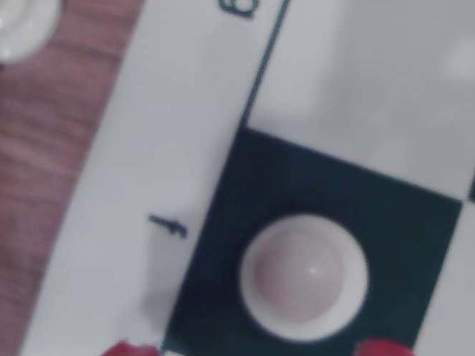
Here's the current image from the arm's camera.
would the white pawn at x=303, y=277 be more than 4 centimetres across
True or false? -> False.
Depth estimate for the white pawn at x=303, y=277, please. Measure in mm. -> Roughly 127 millimetres.
